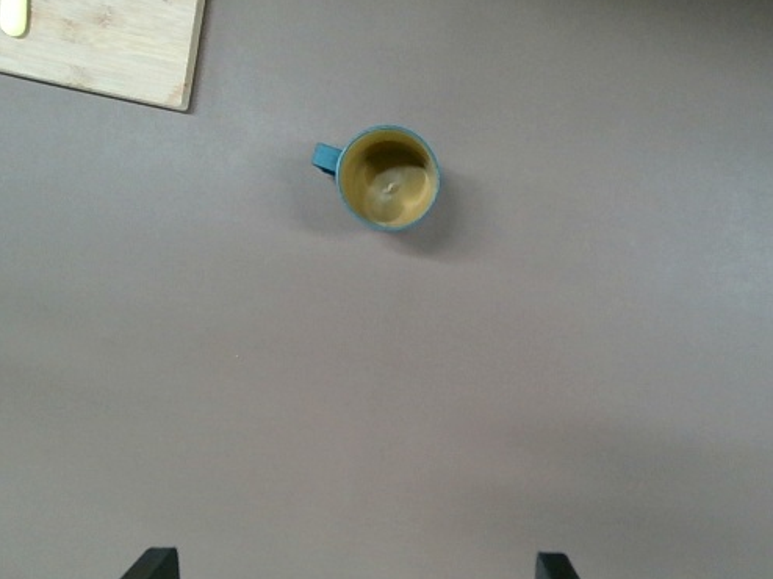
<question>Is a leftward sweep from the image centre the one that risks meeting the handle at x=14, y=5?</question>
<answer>Yes.</answer>
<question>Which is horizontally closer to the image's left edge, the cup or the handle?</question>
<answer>The handle.</answer>
